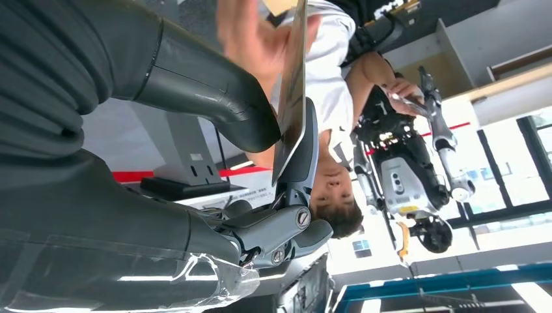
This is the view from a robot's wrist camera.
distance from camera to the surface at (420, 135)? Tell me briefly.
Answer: In this image, the depth of the surface at (420, 135) is roughly 166.3 cm.
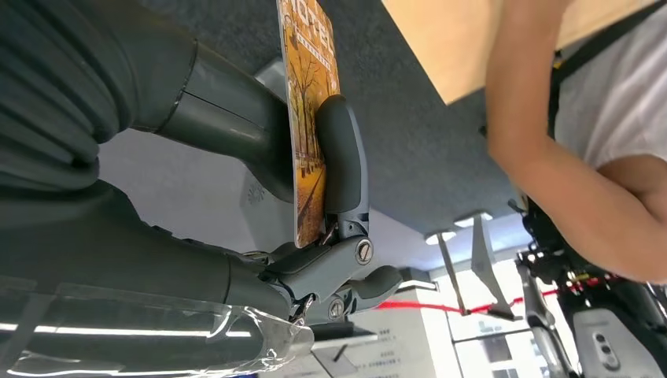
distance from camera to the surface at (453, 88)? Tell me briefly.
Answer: In this image, the depth of the surface at (453, 88) is roughly 52.7 cm.
